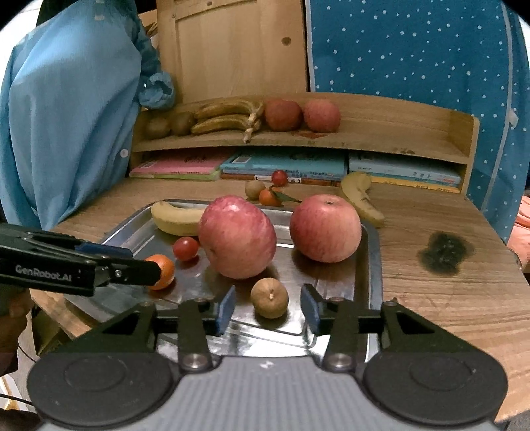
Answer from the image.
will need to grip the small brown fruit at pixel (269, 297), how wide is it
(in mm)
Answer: About 27 millimetres.
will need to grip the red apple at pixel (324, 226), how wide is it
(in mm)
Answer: About 64 millimetres.
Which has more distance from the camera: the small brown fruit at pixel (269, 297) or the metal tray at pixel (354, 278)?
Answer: The metal tray.
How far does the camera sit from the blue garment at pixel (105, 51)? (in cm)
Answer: About 32.5 centimetres.
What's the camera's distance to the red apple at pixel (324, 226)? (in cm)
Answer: About 19.6 centimetres.
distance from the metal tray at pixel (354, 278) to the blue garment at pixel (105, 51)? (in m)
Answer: About 0.598 metres.
